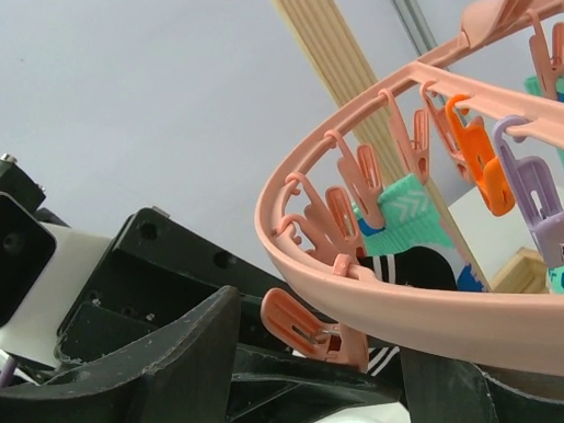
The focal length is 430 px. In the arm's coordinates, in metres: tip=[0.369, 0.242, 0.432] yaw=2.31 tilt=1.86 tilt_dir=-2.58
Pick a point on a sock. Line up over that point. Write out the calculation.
Sock: at (388, 240)
Where the gripper would land: (343, 329)
Offset right in the image ≈ 0.023 m
Offset up in the image ≈ 0.051 m
Image right, in the arm's axes = (cos(yaw), sin(yaw)) = (cos(2.31), sin(2.31)) = (-0.674, 0.739)
Image up, in the arm's axes = (-sin(yaw), cos(yaw)) = (-0.739, -0.674)
Move = offset right × image right + offset up × image up = 0.023 × (-0.674, 0.739) + 0.051 × (-0.739, -0.674) = (-0.053, -0.017) m
New position = tip + move = (0.369, 0.242) + (-0.053, -0.017) = (0.316, 0.225) m
Length of the move = √((-0.053)² + (-0.017)²) = 0.056 m
Lined up before the move (within 0.02 m)? 0.056 ≥ 0.02, so no
